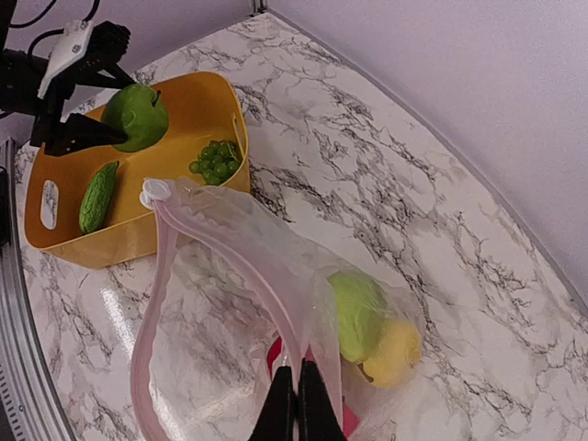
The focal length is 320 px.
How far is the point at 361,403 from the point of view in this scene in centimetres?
31.0

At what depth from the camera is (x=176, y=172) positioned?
18.06 inches

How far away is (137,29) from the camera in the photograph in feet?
1.92

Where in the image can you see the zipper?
(220, 243)

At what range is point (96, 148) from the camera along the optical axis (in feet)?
1.43

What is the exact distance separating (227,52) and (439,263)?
566mm

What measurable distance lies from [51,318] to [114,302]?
12.2cm

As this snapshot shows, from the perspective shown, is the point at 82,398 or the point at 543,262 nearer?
the point at 82,398

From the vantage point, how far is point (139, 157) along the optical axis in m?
0.48

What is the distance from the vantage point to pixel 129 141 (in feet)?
0.99

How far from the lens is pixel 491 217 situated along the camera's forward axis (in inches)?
15.80

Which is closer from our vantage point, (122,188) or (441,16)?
(441,16)

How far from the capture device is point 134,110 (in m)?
0.29

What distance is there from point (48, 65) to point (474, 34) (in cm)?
48.6

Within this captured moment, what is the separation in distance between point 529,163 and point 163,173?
54.5 centimetres

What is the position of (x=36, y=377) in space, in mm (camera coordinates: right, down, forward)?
(-373, 237, 327)

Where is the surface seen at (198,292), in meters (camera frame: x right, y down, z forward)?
(-0.110, 0.094, 0.380)

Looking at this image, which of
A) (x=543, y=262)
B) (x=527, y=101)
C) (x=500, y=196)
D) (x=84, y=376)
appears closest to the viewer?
(x=527, y=101)
